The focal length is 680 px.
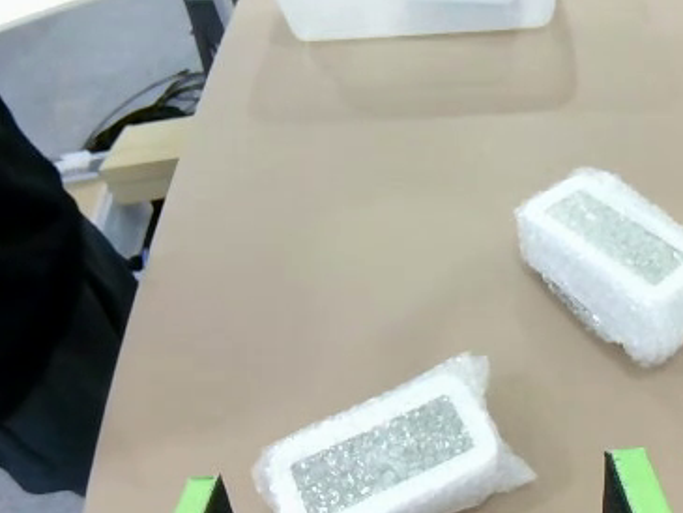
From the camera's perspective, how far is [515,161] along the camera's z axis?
58.9 cm

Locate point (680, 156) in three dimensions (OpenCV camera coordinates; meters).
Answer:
(0.303, -0.094, 0.557)

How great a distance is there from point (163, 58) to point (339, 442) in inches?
90.90

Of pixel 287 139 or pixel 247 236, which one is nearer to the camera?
pixel 247 236

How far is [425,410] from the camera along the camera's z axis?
413mm

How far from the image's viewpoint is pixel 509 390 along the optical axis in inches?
18.33

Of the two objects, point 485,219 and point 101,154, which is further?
point 101,154

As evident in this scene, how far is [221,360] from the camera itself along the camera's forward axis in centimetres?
53.0

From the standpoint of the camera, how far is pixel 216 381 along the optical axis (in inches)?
20.50

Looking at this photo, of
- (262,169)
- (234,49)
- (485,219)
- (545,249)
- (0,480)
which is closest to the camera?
(545,249)

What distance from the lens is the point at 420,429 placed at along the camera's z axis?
40.6 cm

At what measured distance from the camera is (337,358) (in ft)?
1.67

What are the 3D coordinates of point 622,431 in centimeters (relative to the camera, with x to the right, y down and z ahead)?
(19.1, 12.0, 42.8)

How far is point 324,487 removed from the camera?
39.5 cm

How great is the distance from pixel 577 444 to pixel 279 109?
447 mm

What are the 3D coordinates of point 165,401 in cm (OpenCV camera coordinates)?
(-14.0, 11.3, 51.8)

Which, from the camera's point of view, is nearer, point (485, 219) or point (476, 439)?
point (476, 439)

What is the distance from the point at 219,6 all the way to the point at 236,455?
1097mm

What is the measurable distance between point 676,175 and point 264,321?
1.235 ft

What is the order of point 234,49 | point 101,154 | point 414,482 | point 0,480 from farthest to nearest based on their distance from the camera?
point 101,154, point 0,480, point 234,49, point 414,482

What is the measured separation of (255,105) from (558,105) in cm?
31.1

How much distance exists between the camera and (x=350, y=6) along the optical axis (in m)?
0.69

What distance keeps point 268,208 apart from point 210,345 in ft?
0.47
